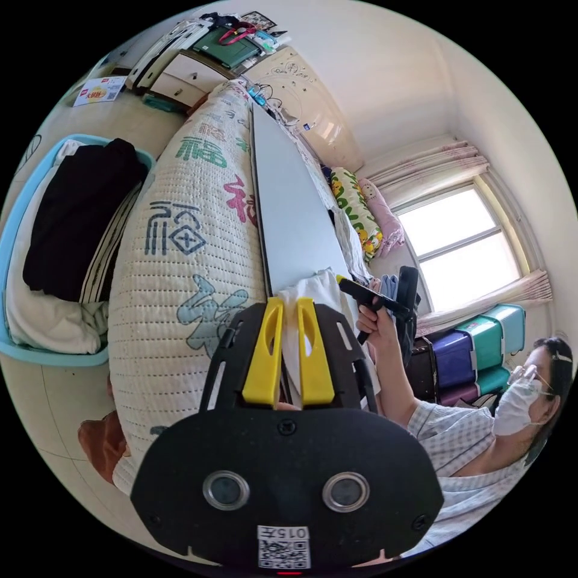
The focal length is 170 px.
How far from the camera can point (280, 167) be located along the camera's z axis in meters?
0.424

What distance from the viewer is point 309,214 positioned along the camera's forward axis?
0.456 m

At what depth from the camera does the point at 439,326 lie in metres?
1.208

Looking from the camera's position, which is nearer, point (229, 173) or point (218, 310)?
point (218, 310)

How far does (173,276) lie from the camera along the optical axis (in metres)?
0.125

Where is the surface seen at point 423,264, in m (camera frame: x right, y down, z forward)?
(1.601, -0.367, 1.665)

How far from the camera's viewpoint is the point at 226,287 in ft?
0.521

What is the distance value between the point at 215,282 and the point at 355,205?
5.211ft

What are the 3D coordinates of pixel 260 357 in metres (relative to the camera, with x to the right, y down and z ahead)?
(-0.015, 0.030, 0.077)

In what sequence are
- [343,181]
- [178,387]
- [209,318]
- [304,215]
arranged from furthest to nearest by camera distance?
[343,181], [304,215], [209,318], [178,387]

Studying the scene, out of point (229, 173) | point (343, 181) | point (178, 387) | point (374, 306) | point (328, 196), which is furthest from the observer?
point (343, 181)

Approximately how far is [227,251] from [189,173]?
0.427 ft

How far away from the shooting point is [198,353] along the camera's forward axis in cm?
11.7

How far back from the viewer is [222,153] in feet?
0.769

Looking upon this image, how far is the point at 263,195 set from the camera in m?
0.269

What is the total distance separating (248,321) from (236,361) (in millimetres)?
29

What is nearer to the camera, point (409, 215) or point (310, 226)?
point (310, 226)

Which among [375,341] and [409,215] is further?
[409,215]

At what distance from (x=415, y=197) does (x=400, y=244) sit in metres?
0.824

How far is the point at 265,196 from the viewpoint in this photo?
0.276 m

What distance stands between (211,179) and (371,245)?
1.547 m

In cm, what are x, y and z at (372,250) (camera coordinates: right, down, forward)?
(80.9, -43.3, 154.2)

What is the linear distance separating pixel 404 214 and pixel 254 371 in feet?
8.531
